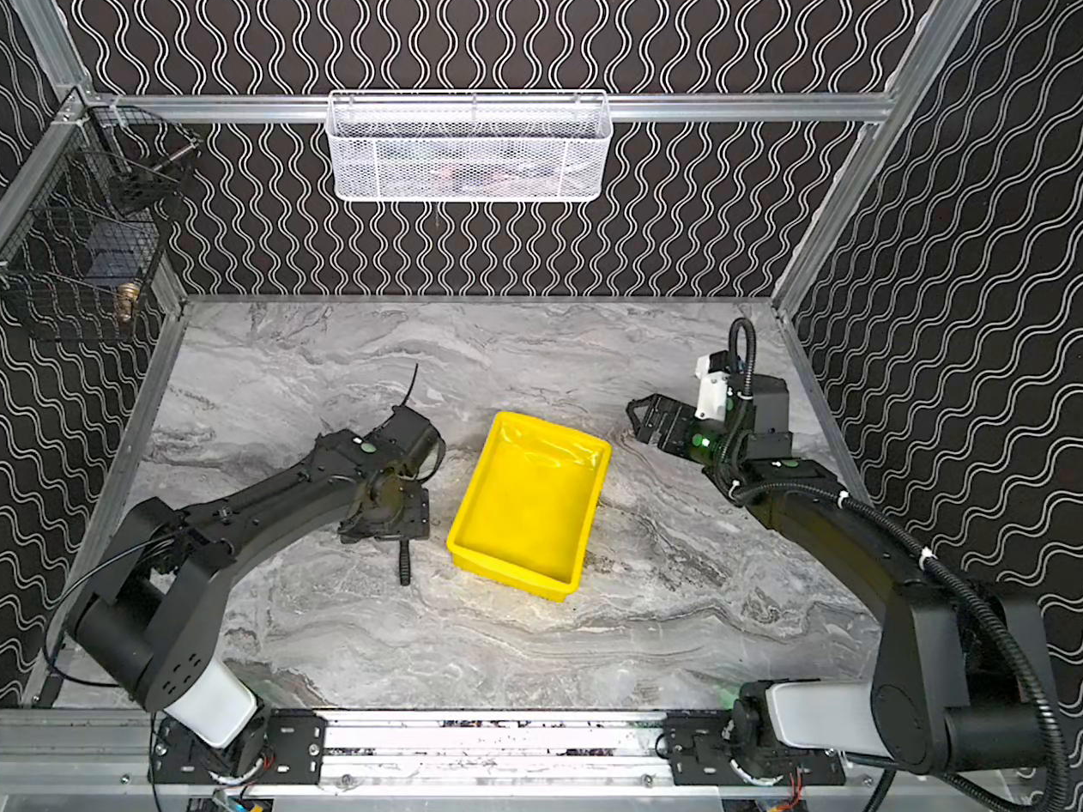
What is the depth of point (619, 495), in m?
0.97
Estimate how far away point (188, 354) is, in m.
1.15
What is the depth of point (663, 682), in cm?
81.2
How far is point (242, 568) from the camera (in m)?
0.49
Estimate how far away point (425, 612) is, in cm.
86.6
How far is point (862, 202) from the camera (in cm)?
105.5
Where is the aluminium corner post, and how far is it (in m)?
(882, 140), 0.972 m
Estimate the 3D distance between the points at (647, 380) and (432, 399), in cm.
37.8
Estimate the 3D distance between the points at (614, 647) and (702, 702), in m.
0.12
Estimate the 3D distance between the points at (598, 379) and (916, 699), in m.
0.71
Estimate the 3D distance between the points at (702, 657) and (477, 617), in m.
0.29
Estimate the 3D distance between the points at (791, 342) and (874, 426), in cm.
27.2
